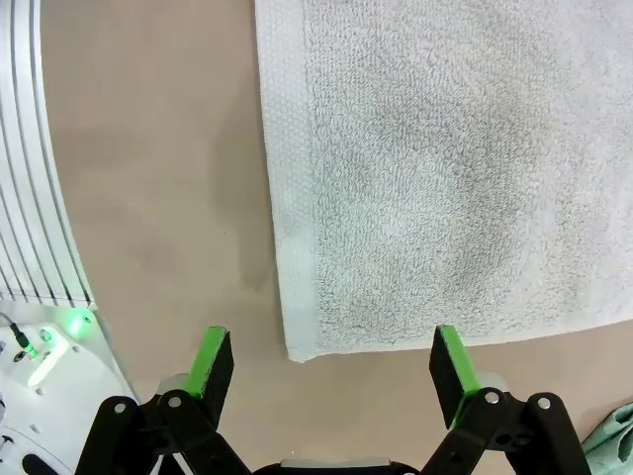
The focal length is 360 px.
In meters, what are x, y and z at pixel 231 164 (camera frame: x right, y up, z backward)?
(-0.034, 0.031, -0.136)

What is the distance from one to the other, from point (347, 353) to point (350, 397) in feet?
0.123

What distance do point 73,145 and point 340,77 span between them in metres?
0.119

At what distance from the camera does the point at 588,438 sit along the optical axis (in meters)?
0.253

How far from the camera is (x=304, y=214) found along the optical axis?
14.5cm

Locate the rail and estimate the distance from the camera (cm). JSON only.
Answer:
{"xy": [30, 148], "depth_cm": 26.1}

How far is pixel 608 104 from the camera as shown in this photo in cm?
11.6

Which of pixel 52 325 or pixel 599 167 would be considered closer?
pixel 599 167

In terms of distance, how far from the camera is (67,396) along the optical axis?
30.8 cm

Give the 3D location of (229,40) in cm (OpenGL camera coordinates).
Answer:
(-3.2, 7.4, -11.3)

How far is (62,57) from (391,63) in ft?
0.451

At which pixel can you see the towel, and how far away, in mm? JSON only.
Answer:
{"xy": [465, 148], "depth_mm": 131}

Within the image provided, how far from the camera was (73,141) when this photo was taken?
0.128 meters

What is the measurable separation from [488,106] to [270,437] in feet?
0.767

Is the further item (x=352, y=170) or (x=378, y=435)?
(x=378, y=435)

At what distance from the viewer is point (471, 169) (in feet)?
0.442

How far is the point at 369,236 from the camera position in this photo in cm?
14.9

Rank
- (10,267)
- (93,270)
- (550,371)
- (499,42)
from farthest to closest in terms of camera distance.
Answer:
(10,267) > (550,371) > (93,270) > (499,42)

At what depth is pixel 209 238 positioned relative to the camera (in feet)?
0.493
